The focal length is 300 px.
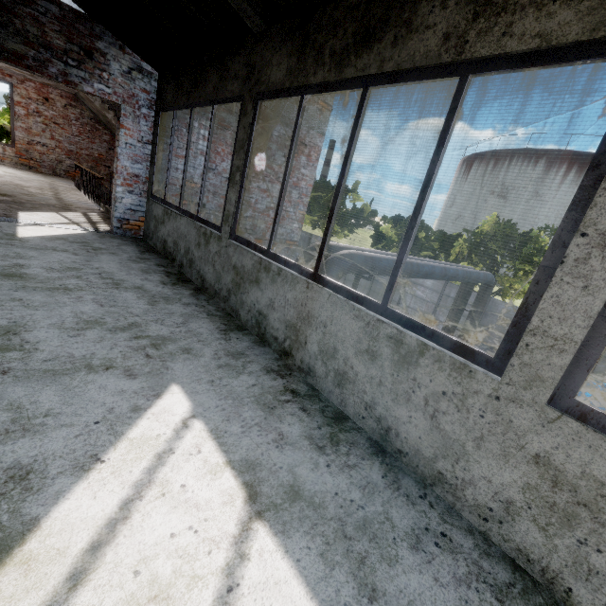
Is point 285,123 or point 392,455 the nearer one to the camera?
point 392,455

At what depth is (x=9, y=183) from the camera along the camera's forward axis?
814 cm

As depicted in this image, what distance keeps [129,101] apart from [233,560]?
6.53 meters

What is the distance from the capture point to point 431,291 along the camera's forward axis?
22.1m

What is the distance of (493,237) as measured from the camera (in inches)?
818

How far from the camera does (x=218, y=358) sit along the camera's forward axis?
2.60 meters

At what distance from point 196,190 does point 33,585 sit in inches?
256

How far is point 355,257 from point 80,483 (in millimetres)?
6624

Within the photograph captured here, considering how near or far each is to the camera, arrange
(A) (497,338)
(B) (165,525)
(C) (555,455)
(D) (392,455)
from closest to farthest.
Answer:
(B) (165,525), (C) (555,455), (D) (392,455), (A) (497,338)

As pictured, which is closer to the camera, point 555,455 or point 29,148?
point 555,455

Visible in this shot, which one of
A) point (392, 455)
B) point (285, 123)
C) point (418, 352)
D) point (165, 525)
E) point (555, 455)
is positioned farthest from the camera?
point (285, 123)

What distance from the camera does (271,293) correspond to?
298 centimetres

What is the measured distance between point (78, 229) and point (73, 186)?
25.0 ft

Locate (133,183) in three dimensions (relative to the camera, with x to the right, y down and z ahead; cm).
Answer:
(-316, -224, 566)

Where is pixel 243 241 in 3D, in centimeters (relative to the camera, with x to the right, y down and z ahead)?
(-66, -68, 338)

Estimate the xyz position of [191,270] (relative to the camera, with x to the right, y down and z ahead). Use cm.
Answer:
(-161, -47, 437)

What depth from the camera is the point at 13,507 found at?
1.20 m

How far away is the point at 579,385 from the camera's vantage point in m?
1.35

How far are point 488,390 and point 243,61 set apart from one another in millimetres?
3850

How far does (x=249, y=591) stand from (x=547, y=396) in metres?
1.52

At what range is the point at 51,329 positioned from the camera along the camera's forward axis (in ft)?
7.79

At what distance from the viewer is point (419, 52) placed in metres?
1.84

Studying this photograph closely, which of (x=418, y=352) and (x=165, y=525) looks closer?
(x=165, y=525)
